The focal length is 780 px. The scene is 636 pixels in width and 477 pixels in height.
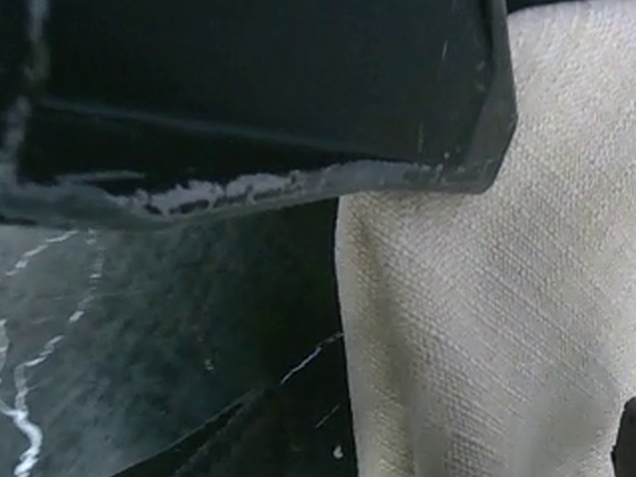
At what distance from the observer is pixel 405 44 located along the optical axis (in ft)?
0.269

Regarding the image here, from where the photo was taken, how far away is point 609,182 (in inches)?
6.29

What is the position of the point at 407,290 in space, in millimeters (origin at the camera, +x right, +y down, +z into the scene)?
(19, 11, 160)

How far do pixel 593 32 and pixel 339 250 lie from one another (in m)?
0.068

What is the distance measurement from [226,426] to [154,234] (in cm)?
4.7

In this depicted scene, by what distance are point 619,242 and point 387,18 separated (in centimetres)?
10.3

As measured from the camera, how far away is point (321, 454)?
6.40 inches

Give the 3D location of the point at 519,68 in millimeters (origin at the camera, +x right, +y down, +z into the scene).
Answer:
(41, -34, 158)

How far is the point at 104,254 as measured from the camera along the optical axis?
6.21 inches

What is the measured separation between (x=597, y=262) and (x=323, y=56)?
0.108m

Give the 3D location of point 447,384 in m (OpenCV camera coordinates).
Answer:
(0.027, 0.031, 0.162)

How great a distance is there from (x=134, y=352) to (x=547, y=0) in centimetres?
10.7

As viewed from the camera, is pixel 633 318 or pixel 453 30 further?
pixel 633 318

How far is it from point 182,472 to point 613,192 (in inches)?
4.16

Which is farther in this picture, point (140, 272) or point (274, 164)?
point (140, 272)

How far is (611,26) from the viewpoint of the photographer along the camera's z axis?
157 millimetres

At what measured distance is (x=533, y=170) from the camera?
159 millimetres

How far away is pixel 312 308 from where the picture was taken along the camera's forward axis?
6.29 inches

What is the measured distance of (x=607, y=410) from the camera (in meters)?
0.165

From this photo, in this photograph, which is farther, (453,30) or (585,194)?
(585,194)

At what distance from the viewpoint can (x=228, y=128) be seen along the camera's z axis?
6.9 centimetres
